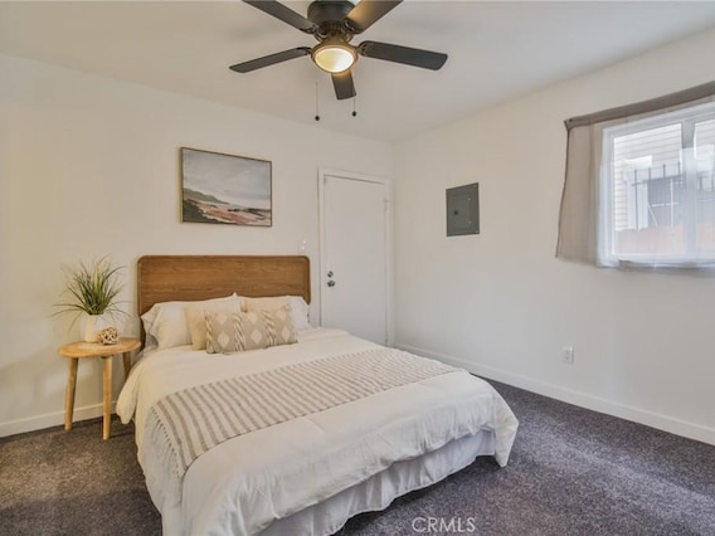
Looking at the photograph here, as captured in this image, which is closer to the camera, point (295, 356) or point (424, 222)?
point (295, 356)

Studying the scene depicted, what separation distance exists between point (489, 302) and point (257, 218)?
230 cm

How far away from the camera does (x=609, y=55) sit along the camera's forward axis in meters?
2.52

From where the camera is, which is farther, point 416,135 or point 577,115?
point 416,135

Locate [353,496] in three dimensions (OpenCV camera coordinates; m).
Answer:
(-0.02, 0.97, 1.60)

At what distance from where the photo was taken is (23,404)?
2.59 meters

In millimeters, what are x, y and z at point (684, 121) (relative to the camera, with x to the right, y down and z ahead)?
(2066, -927, 2328)

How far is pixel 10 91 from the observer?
255 cm

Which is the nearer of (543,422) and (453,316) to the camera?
(543,422)

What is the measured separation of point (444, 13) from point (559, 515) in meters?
2.61

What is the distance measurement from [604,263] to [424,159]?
212 cm

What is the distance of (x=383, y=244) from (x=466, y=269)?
1.10 metres

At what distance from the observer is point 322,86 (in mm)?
2979

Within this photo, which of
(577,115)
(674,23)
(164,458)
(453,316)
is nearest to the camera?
(164,458)

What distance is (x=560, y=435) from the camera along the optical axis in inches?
94.4

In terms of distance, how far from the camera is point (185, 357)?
7.98ft

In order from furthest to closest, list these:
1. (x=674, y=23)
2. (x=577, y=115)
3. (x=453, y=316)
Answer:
(x=453, y=316), (x=577, y=115), (x=674, y=23)

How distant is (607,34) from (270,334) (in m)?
2.93

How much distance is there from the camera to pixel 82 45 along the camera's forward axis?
2.44 m

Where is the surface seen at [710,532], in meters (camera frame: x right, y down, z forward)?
(1.49, 1.12, 1.56)

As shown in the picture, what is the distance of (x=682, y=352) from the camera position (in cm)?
237

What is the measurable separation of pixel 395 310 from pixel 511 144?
2.21 metres

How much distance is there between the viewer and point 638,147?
99.5 inches
